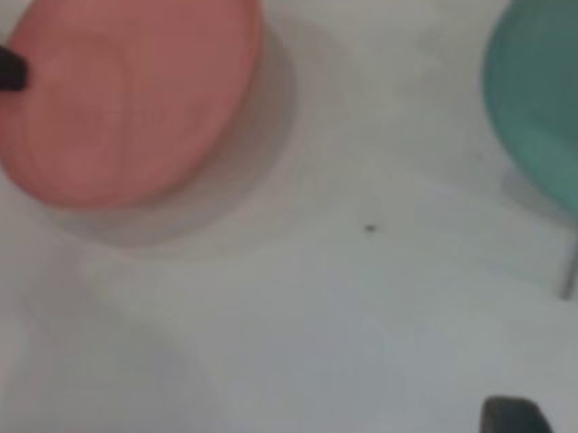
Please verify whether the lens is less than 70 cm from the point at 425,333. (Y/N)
Y

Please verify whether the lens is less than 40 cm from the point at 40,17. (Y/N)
N

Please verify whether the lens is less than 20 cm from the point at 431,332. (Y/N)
N

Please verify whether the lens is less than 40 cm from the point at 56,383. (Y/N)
N

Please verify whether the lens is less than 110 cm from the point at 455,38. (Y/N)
Y

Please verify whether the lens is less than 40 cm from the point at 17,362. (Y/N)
N

